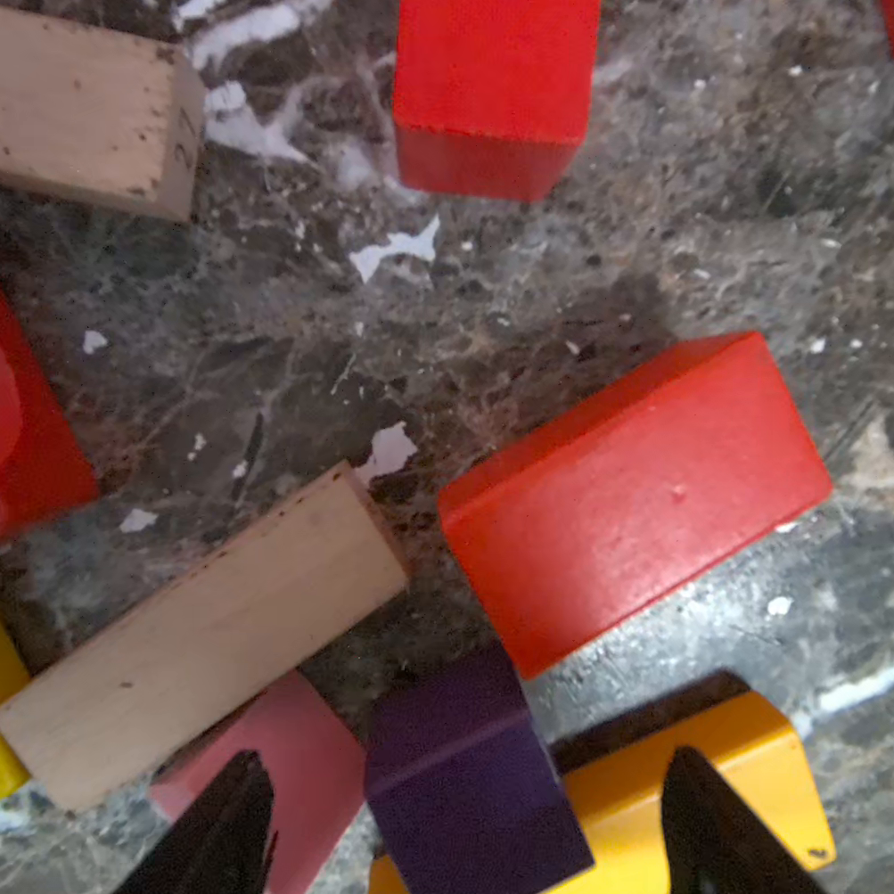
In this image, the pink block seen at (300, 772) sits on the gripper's left.
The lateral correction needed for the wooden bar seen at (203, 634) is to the left.
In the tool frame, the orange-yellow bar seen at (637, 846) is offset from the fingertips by 3.4 centimetres to the right, 3.0 centimetres down and 0.8 centimetres forward.
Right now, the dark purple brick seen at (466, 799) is 0.5 centimetres from the gripper tips.
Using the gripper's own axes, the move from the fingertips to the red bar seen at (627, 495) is 2.6 centimetres to the right, 3.8 centimetres up and 2.0 centimetres forward.
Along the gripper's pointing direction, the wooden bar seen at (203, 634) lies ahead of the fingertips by 1.9 centimetres.
